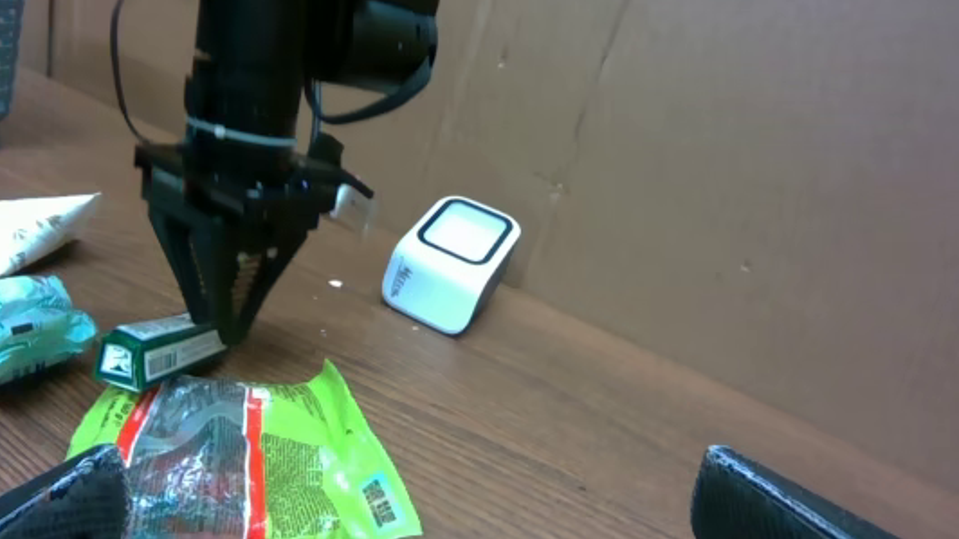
**Splitting the image down the middle and listing items per half, on which half's list, right or left, does the teal packet at (x=9, y=319) appear?**
Left.

**Nudging the teal packet at (x=9, y=319) so it sits nearer the image's vertical centre line means moving it which way, right or left?**
Right.

